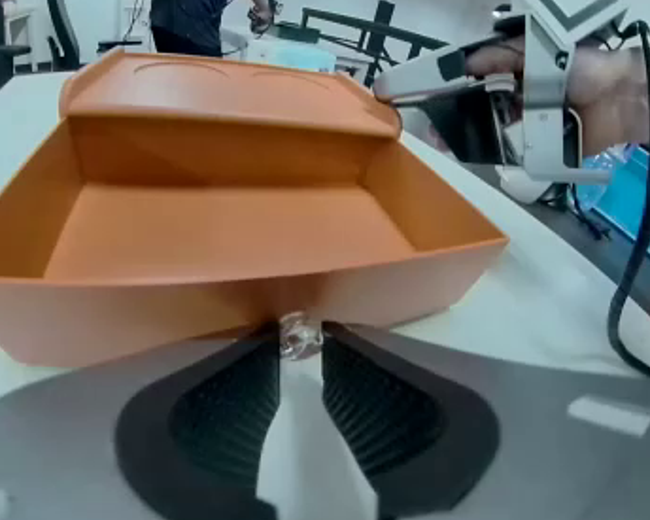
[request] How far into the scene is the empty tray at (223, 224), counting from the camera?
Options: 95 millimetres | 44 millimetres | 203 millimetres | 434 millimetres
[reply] 203 millimetres
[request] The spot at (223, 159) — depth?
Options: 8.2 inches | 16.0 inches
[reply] 8.2 inches
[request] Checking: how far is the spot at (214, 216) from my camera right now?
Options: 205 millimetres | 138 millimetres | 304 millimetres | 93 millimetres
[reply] 205 millimetres
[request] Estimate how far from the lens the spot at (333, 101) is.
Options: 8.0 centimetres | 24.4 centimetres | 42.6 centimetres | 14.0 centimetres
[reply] 24.4 centimetres
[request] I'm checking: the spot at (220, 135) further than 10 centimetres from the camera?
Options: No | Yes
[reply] Yes
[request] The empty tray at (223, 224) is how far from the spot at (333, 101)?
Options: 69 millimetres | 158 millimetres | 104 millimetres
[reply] 158 millimetres
